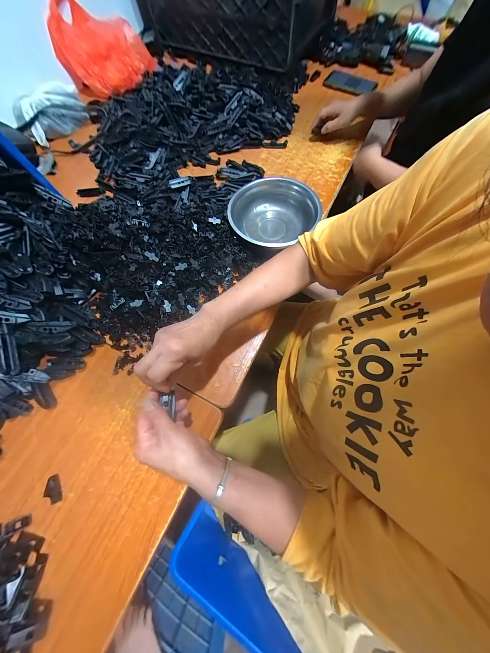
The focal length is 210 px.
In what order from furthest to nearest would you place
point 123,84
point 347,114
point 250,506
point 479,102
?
point 123,84 → point 347,114 → point 479,102 → point 250,506

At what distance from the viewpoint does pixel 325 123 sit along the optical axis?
599mm

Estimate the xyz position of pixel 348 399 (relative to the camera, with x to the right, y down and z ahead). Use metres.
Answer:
(0.135, 0.095, 0.272)

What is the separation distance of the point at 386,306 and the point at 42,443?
23.33 inches

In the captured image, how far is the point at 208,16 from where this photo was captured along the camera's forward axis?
2.487 feet

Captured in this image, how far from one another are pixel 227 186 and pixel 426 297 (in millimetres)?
544

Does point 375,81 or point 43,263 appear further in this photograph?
point 375,81

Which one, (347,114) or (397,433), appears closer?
(397,433)

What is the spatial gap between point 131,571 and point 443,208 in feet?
1.947

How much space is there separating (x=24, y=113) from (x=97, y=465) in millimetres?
1002

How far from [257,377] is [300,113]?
38.74 inches

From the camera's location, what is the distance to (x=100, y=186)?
0.583 meters

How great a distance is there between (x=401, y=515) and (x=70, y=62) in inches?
55.44

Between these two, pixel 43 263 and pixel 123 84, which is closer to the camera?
pixel 43 263

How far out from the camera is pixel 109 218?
1.325ft

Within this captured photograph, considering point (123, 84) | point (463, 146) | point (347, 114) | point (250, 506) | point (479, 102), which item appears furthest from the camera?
point (123, 84)

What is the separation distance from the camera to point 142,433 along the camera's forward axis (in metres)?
0.284

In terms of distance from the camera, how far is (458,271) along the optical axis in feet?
0.580

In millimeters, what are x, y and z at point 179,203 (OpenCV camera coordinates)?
(-172, -324, 545)

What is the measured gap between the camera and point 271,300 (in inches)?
13.60

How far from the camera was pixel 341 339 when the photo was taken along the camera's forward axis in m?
0.307

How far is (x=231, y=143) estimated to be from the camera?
61.4cm

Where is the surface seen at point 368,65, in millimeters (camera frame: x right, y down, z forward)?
(462, -978, 776)
